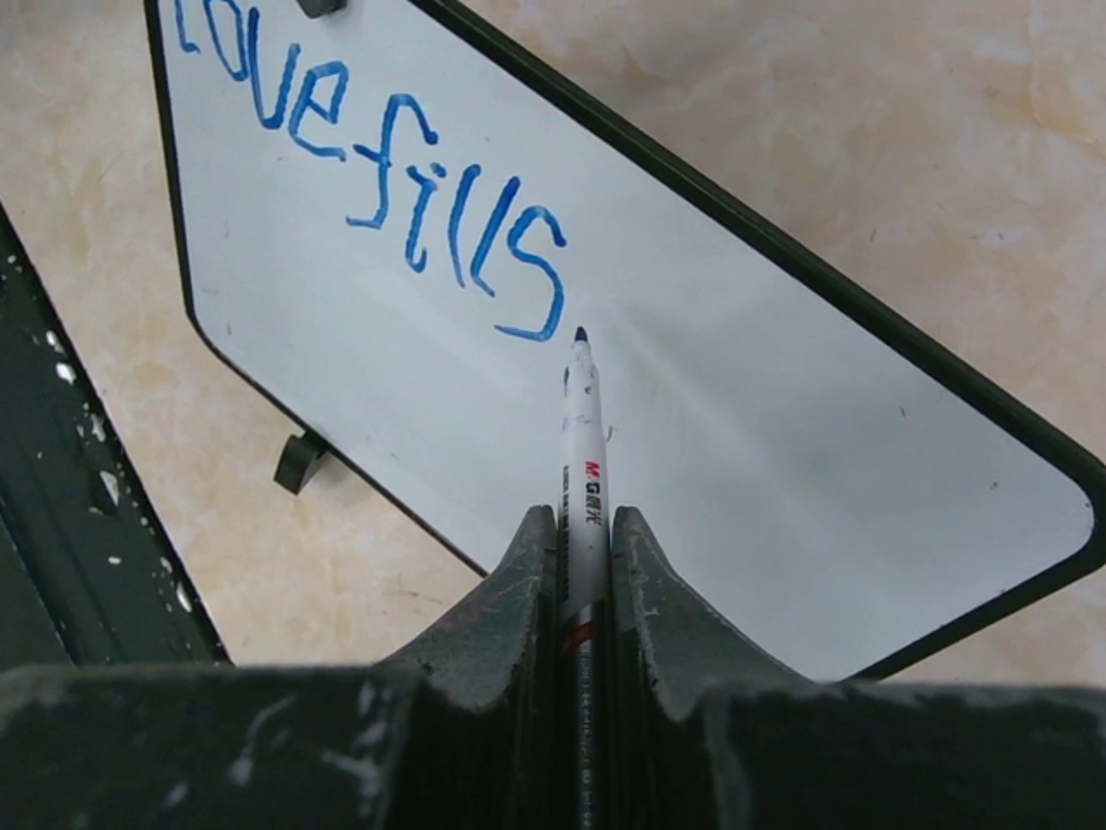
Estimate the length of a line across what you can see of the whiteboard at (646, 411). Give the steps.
Real size ≈ 29.9 cm
Opposite edges: (155, 65), (962, 634)
Size in pixels = sqrt((962 - 155)^2 + (634 - 65)^2) = 987 px
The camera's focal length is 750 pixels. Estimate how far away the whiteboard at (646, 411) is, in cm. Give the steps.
Depth = focal length * real size / size in pixels = 750 * 29.9 / 987 = 22.7 cm
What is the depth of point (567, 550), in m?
0.114
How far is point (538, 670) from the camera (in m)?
0.071
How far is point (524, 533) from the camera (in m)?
0.118
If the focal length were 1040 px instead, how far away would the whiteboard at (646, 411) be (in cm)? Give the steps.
Depth = focal length * real size / size in pixels = 1040 * 29.9 / 987 = 31.5 cm
